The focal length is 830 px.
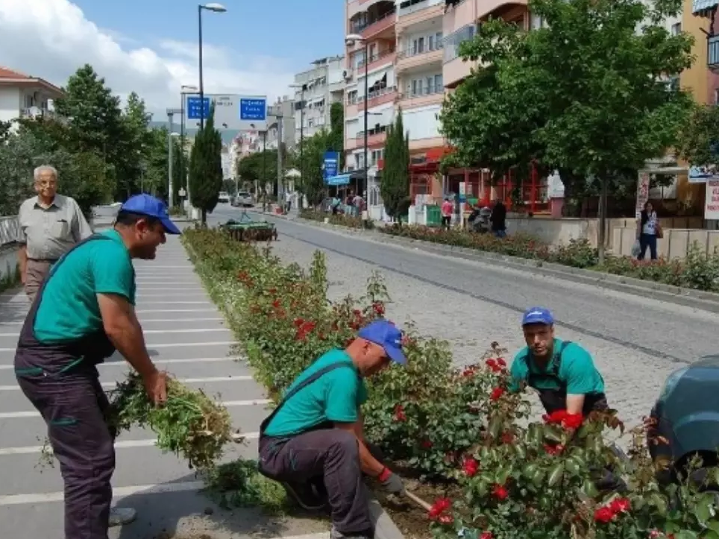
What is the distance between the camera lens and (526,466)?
295cm

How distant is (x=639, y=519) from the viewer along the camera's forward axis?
2.70 m

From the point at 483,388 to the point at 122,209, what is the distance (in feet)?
7.84

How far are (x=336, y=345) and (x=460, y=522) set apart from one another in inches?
131

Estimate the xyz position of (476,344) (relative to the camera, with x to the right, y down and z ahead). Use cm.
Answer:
(149, 95, 1052)

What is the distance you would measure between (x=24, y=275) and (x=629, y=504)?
6.25 meters

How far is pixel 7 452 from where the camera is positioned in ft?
19.0

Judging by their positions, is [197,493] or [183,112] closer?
[197,493]

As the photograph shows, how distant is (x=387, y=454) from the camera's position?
537 centimetres

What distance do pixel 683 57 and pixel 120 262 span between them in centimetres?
2116

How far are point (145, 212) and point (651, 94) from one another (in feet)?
63.9

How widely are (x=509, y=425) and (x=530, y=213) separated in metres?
29.6

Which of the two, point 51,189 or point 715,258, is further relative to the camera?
point 715,258

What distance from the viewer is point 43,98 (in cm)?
6790

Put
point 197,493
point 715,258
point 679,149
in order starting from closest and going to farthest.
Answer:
1. point 197,493
2. point 715,258
3. point 679,149

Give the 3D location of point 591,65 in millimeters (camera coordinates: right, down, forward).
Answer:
(5441, -4769, 19306)

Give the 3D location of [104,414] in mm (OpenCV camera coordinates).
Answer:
(-1218, 694, 3995)

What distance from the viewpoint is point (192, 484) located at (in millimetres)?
5172

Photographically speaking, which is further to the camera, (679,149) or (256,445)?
(679,149)

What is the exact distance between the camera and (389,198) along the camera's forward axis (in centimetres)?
3852

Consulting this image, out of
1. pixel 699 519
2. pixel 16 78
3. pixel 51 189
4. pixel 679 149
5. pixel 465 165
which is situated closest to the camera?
pixel 699 519

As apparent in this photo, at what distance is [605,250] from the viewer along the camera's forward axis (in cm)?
2136

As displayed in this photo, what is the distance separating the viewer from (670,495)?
2.78 m
